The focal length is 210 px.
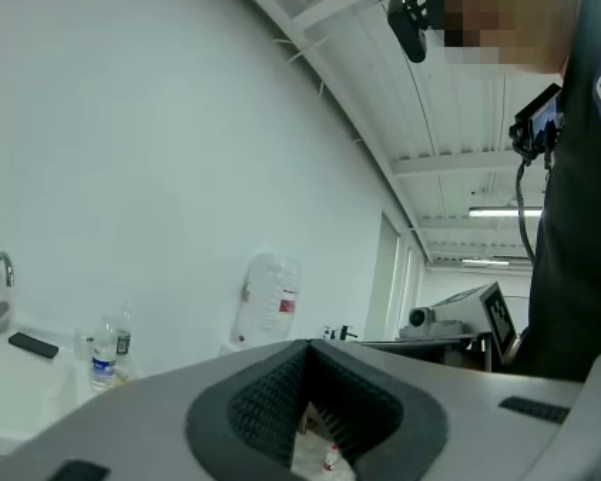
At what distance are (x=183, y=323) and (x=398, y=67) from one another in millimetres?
2212

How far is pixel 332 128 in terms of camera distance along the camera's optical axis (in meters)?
1.736

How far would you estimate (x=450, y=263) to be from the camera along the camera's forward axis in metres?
4.201

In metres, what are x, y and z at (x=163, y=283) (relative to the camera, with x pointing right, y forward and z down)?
(-0.549, 0.772, 0.175)

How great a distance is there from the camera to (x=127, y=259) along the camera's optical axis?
0.667m

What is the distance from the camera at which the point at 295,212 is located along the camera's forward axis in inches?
54.14

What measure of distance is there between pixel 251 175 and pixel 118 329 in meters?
0.900

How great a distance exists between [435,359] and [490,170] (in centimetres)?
269.1

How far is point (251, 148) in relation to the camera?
1.091 meters

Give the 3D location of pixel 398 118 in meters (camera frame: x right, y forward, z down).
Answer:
(0.961, 1.840, -1.209)

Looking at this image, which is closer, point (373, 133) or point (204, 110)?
point (204, 110)

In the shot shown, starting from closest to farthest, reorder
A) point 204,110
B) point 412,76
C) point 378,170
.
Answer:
point 204,110 → point 412,76 → point 378,170

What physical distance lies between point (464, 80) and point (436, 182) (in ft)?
5.162

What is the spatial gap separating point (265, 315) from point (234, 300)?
203mm

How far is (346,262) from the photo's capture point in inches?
75.80

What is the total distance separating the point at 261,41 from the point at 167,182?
1136 mm

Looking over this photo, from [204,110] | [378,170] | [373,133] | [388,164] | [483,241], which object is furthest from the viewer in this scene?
[483,241]

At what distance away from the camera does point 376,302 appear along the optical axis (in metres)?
2.873

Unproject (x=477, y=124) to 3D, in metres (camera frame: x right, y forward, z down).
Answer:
(1.696, 1.545, -1.115)

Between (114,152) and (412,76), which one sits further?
(412,76)

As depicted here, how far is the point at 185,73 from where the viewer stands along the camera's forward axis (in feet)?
2.529

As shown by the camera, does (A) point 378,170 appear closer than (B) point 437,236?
Yes

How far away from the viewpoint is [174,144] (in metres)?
0.783
